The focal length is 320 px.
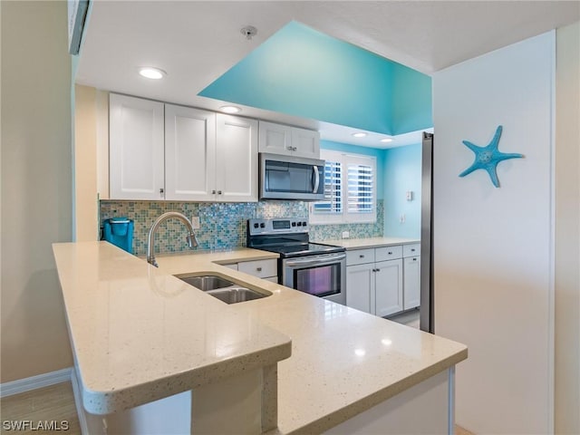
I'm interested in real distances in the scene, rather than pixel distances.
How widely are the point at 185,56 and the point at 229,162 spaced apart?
116 cm

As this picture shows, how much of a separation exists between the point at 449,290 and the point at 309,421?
1.73m

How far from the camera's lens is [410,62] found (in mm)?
2002

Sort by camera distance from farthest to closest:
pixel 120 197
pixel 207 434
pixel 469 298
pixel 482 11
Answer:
pixel 120 197, pixel 469 298, pixel 482 11, pixel 207 434

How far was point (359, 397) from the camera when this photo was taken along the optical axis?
0.69 m

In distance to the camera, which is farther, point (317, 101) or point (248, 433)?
point (317, 101)

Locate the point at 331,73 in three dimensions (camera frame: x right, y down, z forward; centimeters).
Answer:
(44, -152, 344)

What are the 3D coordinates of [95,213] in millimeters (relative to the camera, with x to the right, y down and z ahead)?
(-1381, -29, 2303)

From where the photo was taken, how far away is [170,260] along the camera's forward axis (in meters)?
2.45

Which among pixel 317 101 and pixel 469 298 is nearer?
pixel 469 298

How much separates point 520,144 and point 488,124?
0.21m

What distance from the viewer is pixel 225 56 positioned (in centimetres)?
182

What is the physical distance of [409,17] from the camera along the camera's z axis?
151 cm

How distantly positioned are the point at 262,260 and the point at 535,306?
72.8 inches

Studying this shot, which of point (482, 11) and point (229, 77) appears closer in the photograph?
point (482, 11)

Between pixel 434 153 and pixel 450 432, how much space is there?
1.64 meters

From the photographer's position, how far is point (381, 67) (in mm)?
3848

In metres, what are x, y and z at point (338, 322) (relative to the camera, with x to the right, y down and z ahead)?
(0.17, 0.37, 1.14)

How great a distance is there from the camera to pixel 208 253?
2879mm

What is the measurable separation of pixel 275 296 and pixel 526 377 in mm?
1400

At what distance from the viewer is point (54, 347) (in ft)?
8.55

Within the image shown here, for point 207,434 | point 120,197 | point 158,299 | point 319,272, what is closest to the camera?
point 207,434

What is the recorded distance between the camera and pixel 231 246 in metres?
3.24
